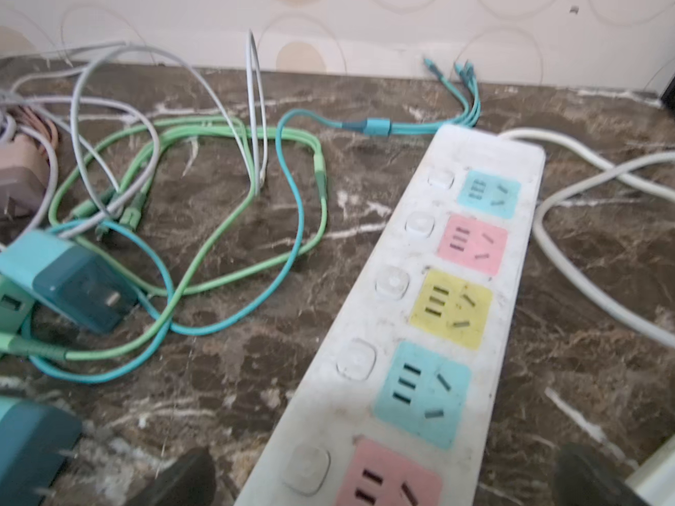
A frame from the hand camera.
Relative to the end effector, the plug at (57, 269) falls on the left.
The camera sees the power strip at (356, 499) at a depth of 12.7 centimeters.
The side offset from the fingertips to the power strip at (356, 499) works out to 0.9 centimeters to the left.
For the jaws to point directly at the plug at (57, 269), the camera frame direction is up.
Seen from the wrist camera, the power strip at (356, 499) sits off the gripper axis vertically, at 4.1 centimeters down.
